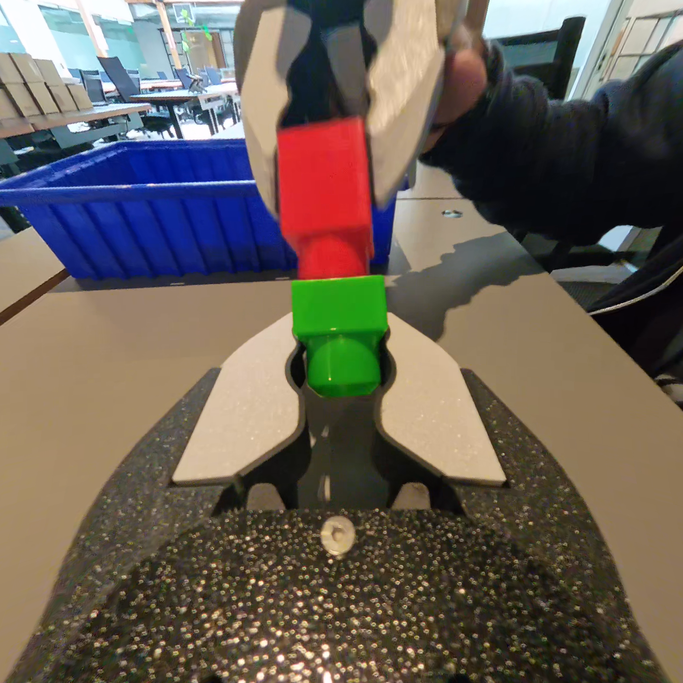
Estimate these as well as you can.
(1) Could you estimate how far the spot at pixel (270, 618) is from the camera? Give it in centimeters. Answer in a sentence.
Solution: In camera coordinates, the spot at pixel (270, 618) has a depth of 4.0 centimeters.
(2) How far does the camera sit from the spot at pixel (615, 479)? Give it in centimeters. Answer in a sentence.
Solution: In this image, the depth of the spot at pixel (615, 479) is roughly 17.0 centimeters.
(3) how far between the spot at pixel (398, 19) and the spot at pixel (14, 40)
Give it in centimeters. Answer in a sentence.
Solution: The actual distance between the spot at pixel (398, 19) and the spot at pixel (14, 40) is close to 739.3 centimeters.
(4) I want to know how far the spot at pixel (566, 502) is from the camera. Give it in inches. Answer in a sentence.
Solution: Relative to the camera, the spot at pixel (566, 502) sits at a depth of 2.3 inches.
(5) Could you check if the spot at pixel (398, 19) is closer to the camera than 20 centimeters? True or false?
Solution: True
